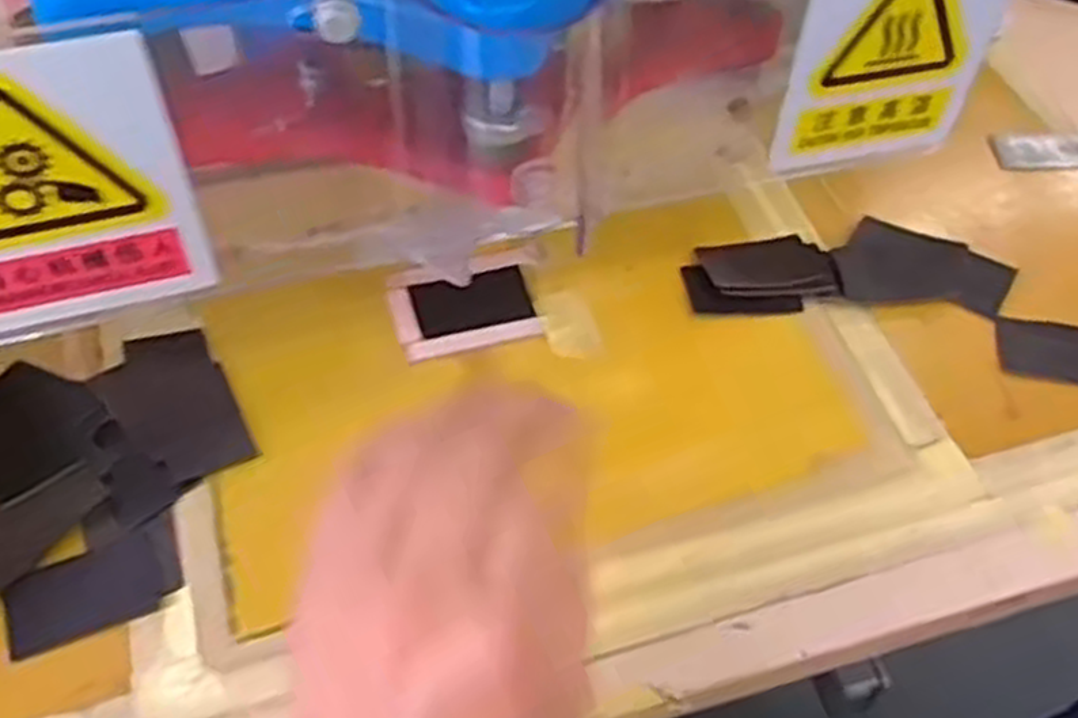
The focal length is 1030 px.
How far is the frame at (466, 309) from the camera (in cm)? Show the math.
Opposite edges: (392, 320), (531, 290)
Actual size ≈ 6.7 cm
Size in pixels = sqrt((531 - 392)^2 + (320 - 290)^2) = 142 px
Distance = focal length * actual size / size in pixels = 1030 * 6.7 / 142 = 48.6 cm
